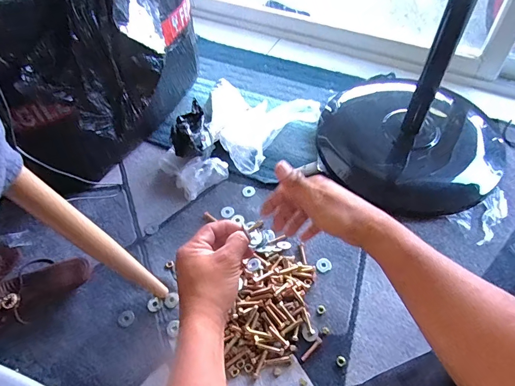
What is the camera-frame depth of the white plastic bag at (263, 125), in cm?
79.7
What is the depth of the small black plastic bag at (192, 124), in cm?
73.0
